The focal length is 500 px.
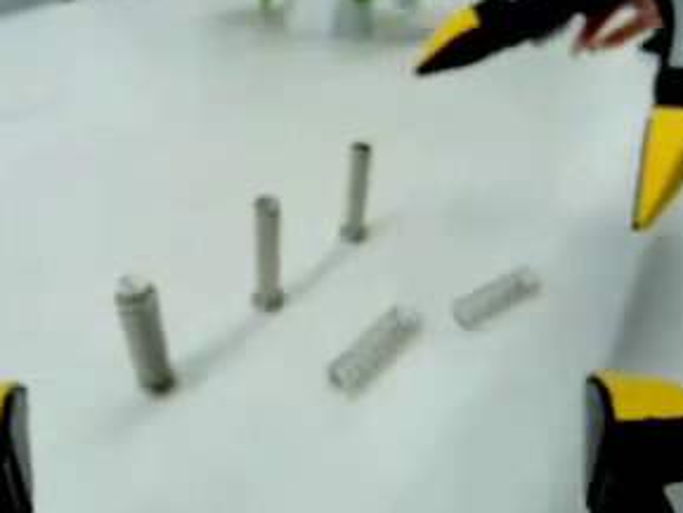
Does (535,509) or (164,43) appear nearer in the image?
(535,509)

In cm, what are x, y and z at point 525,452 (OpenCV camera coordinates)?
(7.5, 8.2, 18.5)

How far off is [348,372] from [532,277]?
115mm

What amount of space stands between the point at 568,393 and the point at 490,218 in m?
0.140

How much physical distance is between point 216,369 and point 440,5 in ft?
3.124

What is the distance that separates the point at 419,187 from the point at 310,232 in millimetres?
93

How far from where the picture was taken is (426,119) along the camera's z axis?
0.440 meters

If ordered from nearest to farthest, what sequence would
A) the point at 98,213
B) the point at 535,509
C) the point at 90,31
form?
the point at 535,509 < the point at 98,213 < the point at 90,31

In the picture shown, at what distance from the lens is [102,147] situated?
14.01 inches

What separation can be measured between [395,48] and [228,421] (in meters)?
0.567

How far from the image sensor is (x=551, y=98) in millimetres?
515

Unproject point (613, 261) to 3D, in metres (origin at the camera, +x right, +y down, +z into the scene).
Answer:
(0.171, 0.010, 0.286)

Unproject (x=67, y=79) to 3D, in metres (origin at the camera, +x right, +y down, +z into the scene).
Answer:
(-0.307, -0.188, 0.475)

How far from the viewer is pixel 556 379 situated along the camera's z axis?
21.5cm

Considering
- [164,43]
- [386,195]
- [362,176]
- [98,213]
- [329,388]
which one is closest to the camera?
[329,388]

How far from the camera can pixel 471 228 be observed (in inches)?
12.14

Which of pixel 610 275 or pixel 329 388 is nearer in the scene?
pixel 329 388

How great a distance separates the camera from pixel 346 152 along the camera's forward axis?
37.8cm

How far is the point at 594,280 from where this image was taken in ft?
0.889

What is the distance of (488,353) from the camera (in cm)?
22.8

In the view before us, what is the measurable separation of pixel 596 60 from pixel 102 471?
818 mm

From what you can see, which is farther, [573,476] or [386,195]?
[386,195]

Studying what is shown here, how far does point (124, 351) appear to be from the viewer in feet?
0.691
